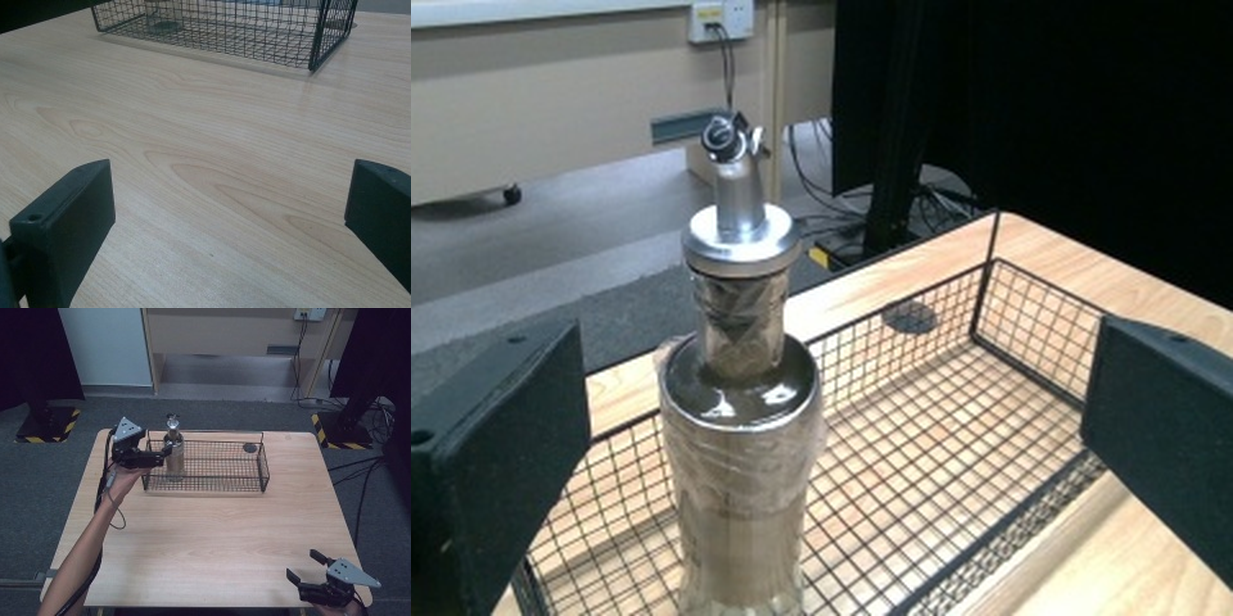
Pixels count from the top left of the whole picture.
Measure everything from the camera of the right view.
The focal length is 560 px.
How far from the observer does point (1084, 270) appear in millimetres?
578

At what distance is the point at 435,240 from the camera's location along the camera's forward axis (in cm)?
163.6

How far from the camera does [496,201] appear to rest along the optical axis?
1.857 m

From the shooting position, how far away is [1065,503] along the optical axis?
13.78 inches

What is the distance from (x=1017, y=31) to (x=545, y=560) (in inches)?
55.47

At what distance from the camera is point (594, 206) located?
1876 mm

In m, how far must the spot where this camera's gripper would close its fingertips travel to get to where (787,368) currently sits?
0.073

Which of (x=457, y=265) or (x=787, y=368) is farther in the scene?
(x=457, y=265)

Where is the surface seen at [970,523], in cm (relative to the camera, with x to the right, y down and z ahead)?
(8.6, 12.6, 33.5)

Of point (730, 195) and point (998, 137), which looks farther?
point (998, 137)

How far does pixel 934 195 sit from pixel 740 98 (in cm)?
83.9

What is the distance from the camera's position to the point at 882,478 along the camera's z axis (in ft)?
1.158

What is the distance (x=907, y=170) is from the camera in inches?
60.94

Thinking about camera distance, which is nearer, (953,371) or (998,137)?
(953,371)

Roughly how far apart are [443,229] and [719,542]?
75.55 inches

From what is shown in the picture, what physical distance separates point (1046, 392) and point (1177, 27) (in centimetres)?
95.5

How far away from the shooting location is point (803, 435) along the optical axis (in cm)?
18.6

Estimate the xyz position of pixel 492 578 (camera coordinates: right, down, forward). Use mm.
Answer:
(-39, 32, 62)

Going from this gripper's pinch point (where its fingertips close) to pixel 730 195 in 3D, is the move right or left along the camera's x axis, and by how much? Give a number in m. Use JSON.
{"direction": "left", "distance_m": 0.025}

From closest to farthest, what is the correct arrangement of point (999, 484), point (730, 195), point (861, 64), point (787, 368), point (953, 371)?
point (730, 195), point (787, 368), point (999, 484), point (953, 371), point (861, 64)

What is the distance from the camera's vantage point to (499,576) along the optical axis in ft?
0.209

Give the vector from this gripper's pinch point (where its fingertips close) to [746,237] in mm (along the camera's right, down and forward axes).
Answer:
(-21, -27, 40)

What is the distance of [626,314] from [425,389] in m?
0.481

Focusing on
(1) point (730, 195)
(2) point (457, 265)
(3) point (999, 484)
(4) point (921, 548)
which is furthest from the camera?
(2) point (457, 265)

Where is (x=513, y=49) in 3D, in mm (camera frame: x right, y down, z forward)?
(-660, -552, 1129)

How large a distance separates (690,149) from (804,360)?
6.750ft

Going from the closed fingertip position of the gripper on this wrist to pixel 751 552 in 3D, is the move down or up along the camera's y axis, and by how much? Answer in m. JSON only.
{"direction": "down", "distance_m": 0.087}
